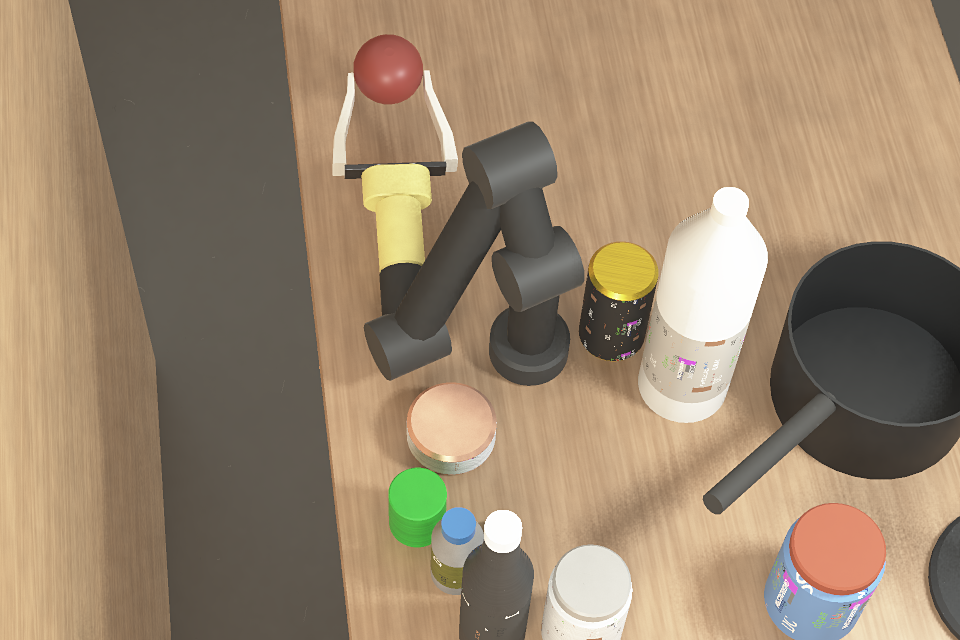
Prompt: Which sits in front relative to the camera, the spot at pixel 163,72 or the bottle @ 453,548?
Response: I'd say the bottle @ 453,548.

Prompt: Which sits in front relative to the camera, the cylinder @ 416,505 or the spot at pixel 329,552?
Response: I'd say the cylinder @ 416,505.

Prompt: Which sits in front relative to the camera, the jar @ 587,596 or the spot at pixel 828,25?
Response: I'd say the jar @ 587,596.

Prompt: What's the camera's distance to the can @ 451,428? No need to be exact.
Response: Maybe 1.7 m.

